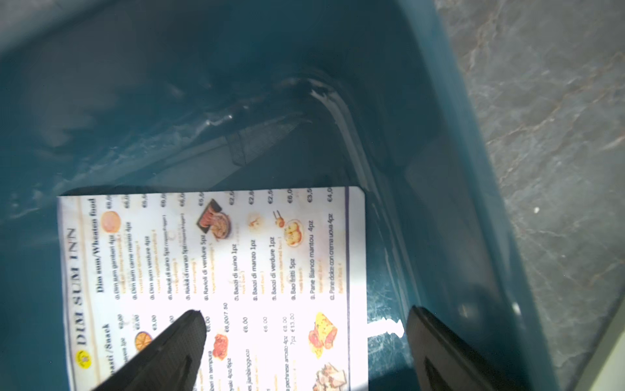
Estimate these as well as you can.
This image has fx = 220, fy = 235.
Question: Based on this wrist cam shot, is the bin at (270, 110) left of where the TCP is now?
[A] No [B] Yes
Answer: [B]

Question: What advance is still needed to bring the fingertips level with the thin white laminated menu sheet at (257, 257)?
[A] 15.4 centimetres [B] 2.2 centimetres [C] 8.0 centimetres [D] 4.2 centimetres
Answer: [D]

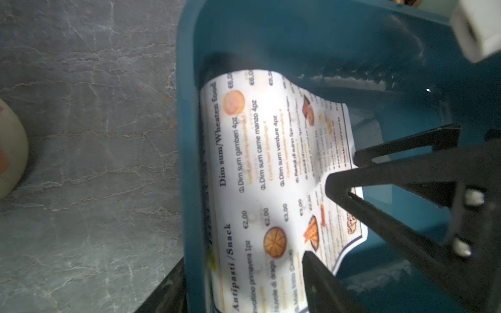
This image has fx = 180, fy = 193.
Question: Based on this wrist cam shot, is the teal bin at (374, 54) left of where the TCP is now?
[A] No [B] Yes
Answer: [A]

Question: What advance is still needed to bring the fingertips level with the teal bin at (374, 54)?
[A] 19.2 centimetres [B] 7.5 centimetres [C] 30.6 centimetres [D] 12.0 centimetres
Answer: [D]

